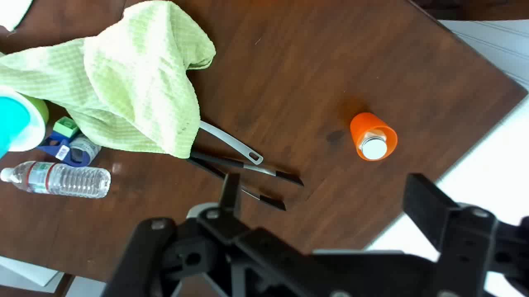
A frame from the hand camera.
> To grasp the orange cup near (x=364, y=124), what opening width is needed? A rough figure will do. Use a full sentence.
The orange cup near (x=364, y=124) is approximately 8 cm in width.
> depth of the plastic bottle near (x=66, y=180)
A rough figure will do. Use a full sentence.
The plastic bottle near (x=66, y=180) lies at roughly 59 cm from the camera.
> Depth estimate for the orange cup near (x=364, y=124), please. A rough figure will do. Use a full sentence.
The orange cup near (x=364, y=124) is at a depth of 58 cm.
